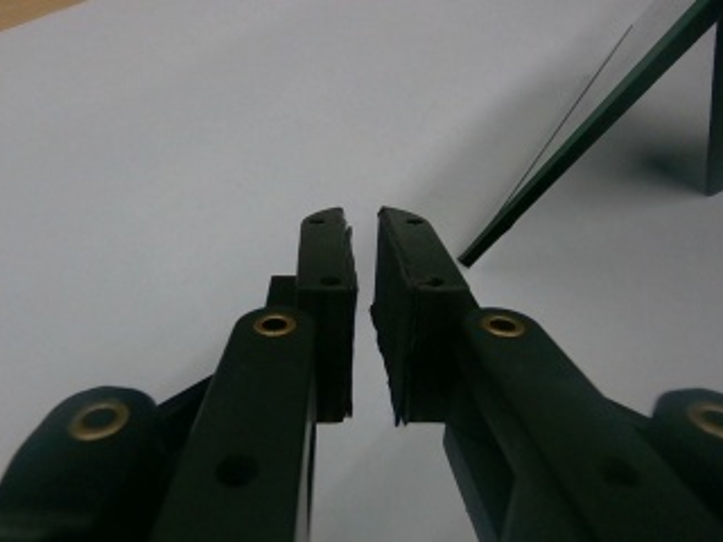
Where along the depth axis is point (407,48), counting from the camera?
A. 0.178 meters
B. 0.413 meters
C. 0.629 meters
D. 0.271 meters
D
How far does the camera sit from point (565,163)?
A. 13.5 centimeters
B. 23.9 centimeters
A
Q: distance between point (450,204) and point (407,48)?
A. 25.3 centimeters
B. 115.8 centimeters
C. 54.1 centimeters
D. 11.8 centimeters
D
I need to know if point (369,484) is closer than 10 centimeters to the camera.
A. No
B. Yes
A
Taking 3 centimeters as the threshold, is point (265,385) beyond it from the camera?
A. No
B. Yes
B
